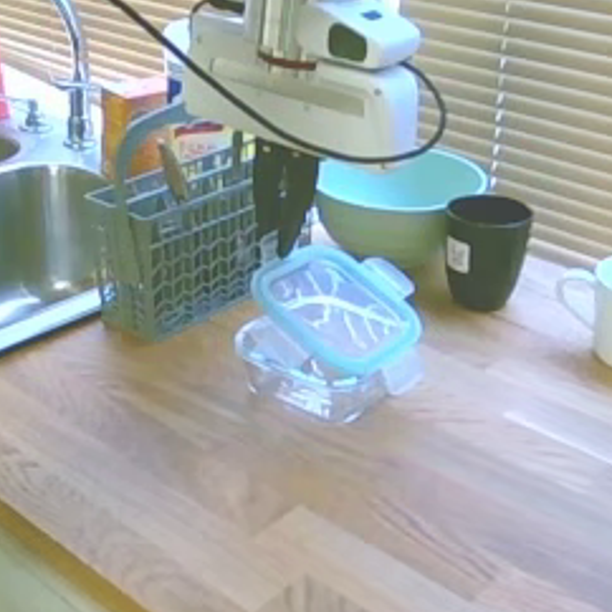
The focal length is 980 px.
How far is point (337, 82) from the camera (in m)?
0.709
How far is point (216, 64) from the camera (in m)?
0.771
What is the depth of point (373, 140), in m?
0.711
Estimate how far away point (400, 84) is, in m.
0.694
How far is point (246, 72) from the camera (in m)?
0.757
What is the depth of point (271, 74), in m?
0.744
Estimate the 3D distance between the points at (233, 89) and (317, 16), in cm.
11.2
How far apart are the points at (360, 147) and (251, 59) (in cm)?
11.2
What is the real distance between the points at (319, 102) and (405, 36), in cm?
7.9
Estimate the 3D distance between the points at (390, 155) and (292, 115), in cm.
8.8
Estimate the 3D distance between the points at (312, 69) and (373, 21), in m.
0.057
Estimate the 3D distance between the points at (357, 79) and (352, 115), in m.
0.031
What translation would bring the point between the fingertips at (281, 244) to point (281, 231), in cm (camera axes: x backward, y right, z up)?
2.0, 0.0, 0.8
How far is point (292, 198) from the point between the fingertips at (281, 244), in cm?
5.1
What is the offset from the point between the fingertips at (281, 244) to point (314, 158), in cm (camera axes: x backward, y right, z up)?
6.1, 2.6, 6.0
